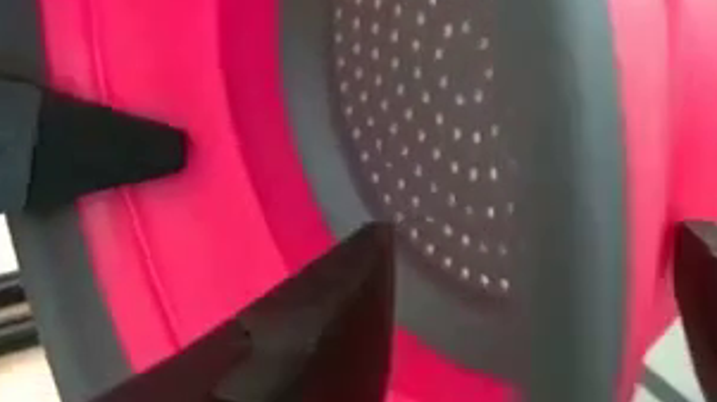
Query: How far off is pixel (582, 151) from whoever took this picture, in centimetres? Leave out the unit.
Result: 6.9
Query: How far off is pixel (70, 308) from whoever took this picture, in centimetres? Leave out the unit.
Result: 19.9
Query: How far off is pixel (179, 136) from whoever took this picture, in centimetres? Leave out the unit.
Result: 19.7
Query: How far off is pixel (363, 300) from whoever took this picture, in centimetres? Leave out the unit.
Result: 8.6
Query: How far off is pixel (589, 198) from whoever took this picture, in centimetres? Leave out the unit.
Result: 7.0
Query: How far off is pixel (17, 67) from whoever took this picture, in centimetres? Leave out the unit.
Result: 19.0
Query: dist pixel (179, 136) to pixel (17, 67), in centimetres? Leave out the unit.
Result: 4.0
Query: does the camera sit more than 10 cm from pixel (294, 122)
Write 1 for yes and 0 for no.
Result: 1
